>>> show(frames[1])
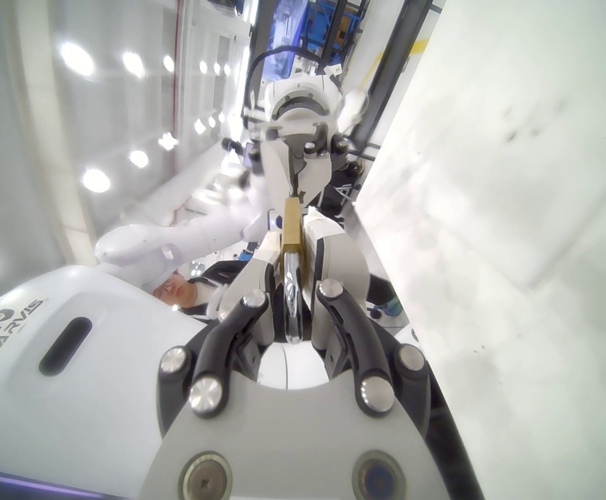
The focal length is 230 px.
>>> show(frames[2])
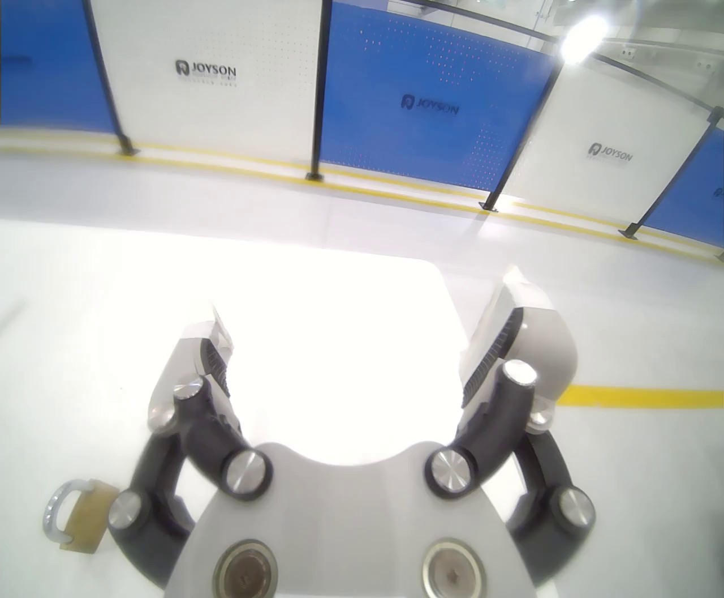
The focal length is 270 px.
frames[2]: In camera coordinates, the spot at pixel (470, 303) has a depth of 1359 millimetres.
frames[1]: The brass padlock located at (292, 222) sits 114 millimetres from the camera.
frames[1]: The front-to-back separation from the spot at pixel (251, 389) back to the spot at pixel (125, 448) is 145 millimetres.
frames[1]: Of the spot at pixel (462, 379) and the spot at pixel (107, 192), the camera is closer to the spot at pixel (462, 379).
